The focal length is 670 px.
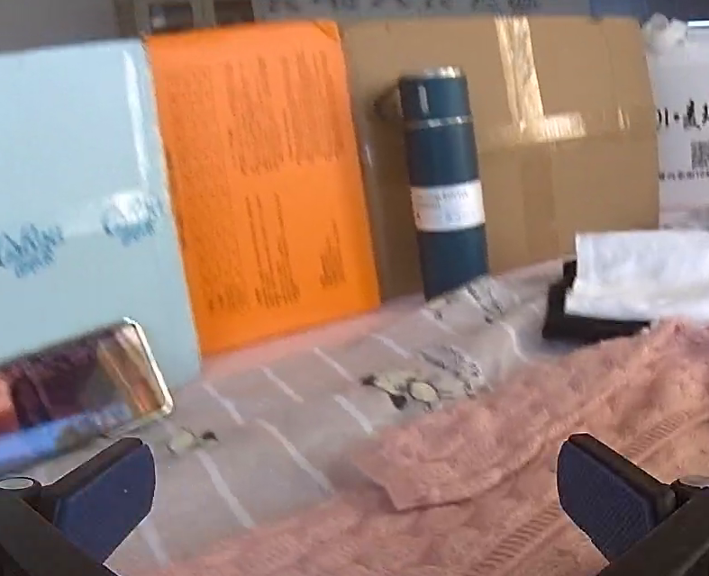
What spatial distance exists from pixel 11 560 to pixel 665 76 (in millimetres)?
939

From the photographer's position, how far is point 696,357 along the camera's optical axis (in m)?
0.380

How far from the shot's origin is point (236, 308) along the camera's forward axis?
23.86 inches

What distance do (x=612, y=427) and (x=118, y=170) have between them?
379 mm

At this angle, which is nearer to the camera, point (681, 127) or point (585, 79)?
point (585, 79)

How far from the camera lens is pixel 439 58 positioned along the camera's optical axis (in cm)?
65.5

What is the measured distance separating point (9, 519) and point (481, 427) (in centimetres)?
27.8

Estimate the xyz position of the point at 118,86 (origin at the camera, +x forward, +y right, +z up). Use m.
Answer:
(0.470, -0.177, 0.151)

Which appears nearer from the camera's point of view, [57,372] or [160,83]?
[57,372]

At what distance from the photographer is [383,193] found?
2.143ft

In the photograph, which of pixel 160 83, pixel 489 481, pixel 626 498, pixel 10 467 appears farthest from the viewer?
pixel 160 83

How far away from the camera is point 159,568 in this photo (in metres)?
0.269

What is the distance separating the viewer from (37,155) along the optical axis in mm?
431

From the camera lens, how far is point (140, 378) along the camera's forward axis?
0.469 m

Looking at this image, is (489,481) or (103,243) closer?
(489,481)

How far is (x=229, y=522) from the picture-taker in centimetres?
32.0

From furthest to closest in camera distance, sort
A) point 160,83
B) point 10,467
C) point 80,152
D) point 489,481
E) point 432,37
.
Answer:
point 432,37 > point 160,83 > point 80,152 > point 10,467 > point 489,481

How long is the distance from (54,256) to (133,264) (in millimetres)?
65

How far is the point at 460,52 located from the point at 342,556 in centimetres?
54.5

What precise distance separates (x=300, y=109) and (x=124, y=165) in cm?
18.8

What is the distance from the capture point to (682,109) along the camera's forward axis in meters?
0.841

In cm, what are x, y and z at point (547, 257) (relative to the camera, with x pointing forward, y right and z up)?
(74.6, 21.9, 3.4)

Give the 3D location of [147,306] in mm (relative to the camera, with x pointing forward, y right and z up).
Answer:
(503, -159, -14)
